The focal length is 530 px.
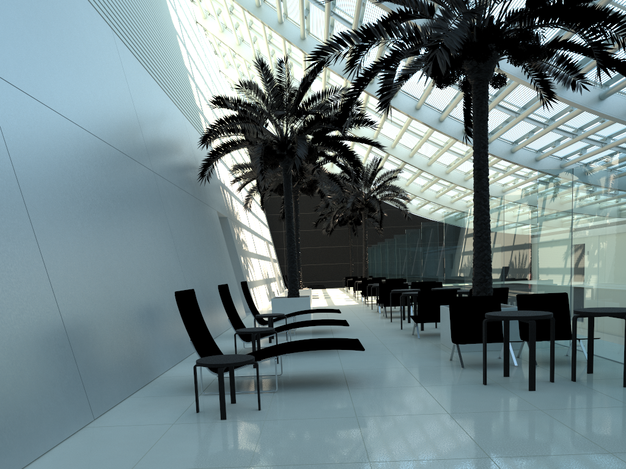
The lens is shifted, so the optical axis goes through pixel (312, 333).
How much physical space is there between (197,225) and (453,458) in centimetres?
1005

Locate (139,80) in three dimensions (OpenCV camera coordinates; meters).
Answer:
(-3.39, -4.94, 10.37)

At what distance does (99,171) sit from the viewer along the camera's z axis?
6.86 metres

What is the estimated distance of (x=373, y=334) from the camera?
1070cm

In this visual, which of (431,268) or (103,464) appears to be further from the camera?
(431,268)

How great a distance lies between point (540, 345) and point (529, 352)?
2906mm

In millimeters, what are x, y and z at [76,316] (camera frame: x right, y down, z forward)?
(-2303, -165, 5181)

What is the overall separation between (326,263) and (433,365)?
31985 millimetres

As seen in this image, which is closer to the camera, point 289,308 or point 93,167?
point 93,167

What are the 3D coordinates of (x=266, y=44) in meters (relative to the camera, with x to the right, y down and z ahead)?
(-1.94, -11.98, 22.09)

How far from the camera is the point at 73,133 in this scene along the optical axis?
634 centimetres

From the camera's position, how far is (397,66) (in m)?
7.33

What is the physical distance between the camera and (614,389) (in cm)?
538

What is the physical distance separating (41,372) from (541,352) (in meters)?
6.50

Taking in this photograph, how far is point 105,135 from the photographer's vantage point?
7485mm

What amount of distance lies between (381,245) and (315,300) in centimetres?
611

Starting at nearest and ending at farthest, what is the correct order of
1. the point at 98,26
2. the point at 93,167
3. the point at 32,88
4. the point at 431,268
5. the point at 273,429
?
the point at 273,429 < the point at 32,88 < the point at 93,167 < the point at 98,26 < the point at 431,268

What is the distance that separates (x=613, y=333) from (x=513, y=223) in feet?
12.8

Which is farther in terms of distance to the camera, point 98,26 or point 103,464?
point 98,26

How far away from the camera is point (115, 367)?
5776 mm

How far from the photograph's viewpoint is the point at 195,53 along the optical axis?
835 inches

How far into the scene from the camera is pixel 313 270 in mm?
38633

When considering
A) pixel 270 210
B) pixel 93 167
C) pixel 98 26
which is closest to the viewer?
pixel 93 167
